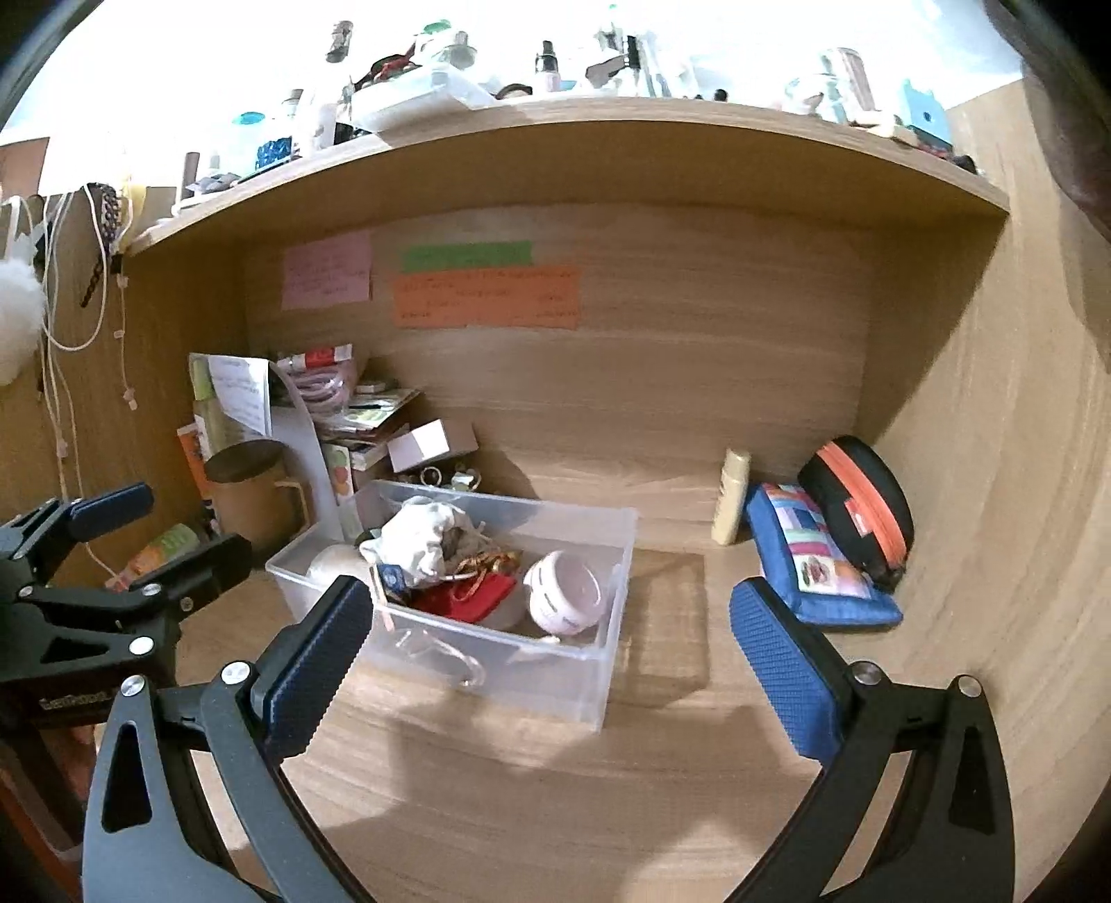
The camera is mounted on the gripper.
**Please compare the cream bottle and the pale pink round case and say which is nearer to the camera.**
The pale pink round case

**What's the grasp width for the pale pink round case? (in mm)**
52 millimeters

**The orange zip is how far from the camera? (in mm)**
253 millimeters

**Estimate the camera's range to the blue pouch. (in mm)**
264 millimeters

